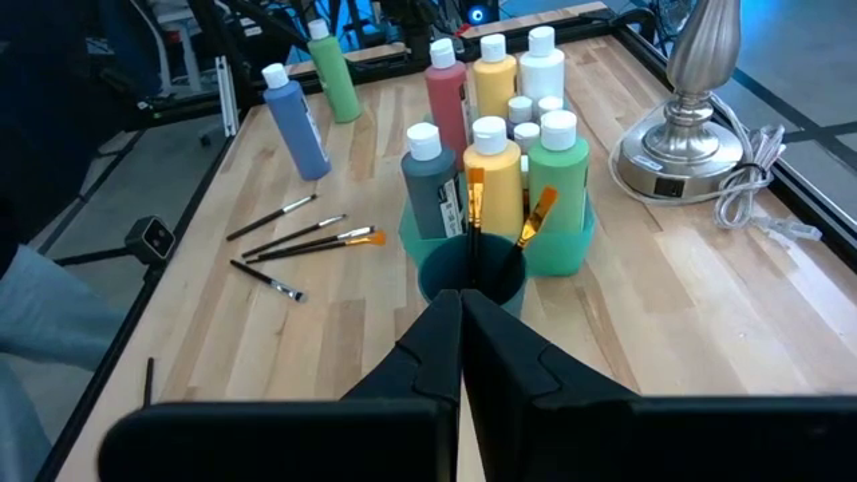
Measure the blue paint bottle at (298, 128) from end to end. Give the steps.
Real size ≈ 16.3 cm
Opposite edges: (270, 66), (321, 176)
Size in pixels = √((321 - 270)² + (176 - 66)²) = 121 px
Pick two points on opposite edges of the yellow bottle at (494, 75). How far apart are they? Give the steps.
Real size ≈ 4.4 cm
Opposite edges: (476, 75), (514, 75)
Size in pixels = 514 - 476 = 38 px
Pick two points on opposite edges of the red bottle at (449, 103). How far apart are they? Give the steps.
Real size ≈ 4.5 cm
Opposite edges: (430, 106), (467, 102)
Size in pixels = √((467 - 430)² + (106 - 102)²) = 37 px
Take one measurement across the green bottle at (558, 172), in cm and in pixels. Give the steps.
Real size ≈ 10.7 cm
Opposite edges: (558, 111), (558, 232)
Size in pixels = 232 - 111 = 121 px
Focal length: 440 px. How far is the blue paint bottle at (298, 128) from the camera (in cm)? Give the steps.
Depth = focal length × real size / size in pixels = 440 × 16.3 / 121 = 59.3 cm
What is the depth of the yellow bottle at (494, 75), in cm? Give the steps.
Depth = focal length × real size / size in pixels = 440 × 4.4 / 38 = 50.9 cm
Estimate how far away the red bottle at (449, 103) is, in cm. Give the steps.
Depth = focal length × real size / size in pixels = 440 × 4.5 / 37 = 53.5 cm
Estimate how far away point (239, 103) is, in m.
0.87
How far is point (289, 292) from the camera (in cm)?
48.6
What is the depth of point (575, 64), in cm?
75.5
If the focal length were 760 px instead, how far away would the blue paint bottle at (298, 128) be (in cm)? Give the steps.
Depth = focal length × real size / size in pixels = 760 × 16.3 / 121 = 102.4 cm
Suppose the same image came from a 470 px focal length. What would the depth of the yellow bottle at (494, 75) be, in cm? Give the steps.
Depth = focal length × real size / size in pixels = 470 × 4.4 / 38 = 54.4 cm
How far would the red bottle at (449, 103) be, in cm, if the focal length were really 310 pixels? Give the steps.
Depth = focal length × real size / size in pixels = 310 × 4.5 / 37 = 37.7 cm
